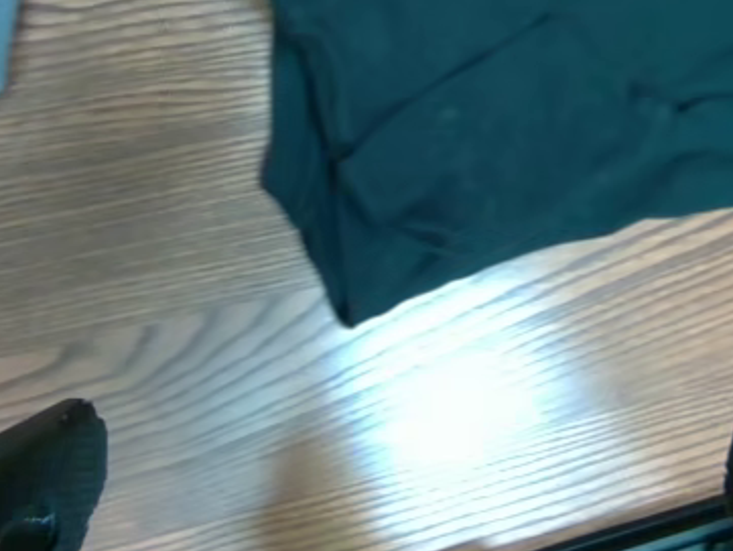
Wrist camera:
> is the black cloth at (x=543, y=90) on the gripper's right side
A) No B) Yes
B) Yes
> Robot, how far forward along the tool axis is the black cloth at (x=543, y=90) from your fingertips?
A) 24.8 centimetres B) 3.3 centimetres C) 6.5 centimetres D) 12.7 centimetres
A) 24.8 centimetres
